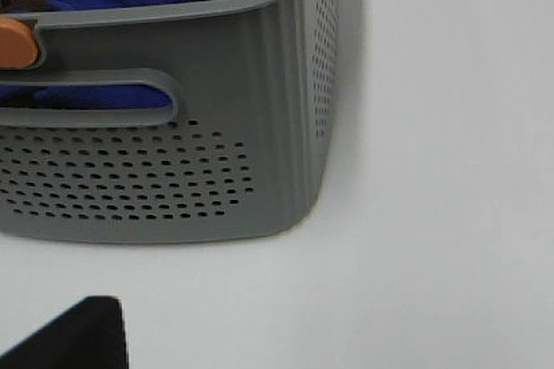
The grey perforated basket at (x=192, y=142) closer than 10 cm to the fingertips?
nope
